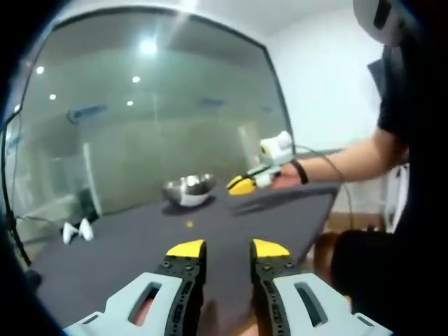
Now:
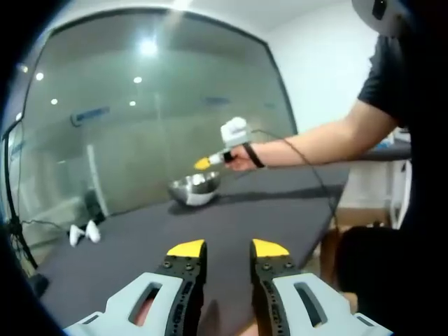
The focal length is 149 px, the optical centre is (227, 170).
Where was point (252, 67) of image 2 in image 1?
[250, 70]
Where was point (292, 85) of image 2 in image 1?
[289, 89]
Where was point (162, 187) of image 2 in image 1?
[156, 188]
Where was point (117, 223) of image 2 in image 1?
[110, 222]
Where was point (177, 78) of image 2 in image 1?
[175, 79]
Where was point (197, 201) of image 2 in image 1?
[191, 202]
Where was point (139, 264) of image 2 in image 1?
[135, 263]
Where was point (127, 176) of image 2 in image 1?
[122, 175]
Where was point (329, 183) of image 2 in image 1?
[322, 188]
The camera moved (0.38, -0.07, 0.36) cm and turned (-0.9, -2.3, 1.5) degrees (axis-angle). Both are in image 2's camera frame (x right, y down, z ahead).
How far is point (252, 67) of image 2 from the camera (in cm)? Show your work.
In image 1: (250, 70)
Lens distortion: too large to triangulate
Depth ≈ 119.4 cm
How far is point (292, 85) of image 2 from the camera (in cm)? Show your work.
In image 1: (289, 89)
Lens distortion: too large to triangulate
Depth ≈ 140.3 cm
